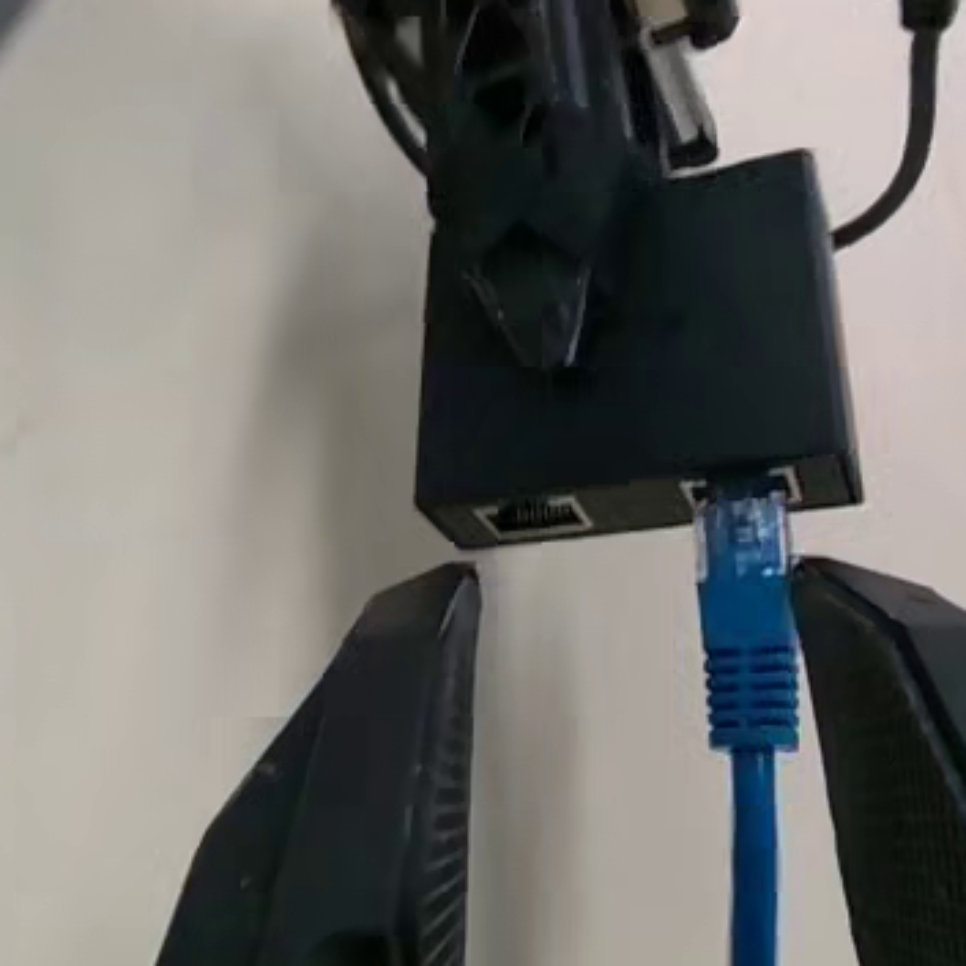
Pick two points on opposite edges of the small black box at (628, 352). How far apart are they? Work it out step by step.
True span ≈ 5.5 cm
Opposite edges: (423, 379), (838, 326)
Apparent span = √((838 - 423)² + (379 - 326)²) = 418 px
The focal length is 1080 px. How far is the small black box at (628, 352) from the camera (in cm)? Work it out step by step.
Depth = focal length × true span / apparent span = 1080 × 5.5 / 418 = 14.2 cm
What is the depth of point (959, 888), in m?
0.065
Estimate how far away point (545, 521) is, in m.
0.144
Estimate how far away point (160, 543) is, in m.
0.211
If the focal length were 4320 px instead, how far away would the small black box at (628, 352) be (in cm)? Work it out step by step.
Depth = focal length × true span / apparent span = 4320 × 5.5 / 418 = 56.8 cm
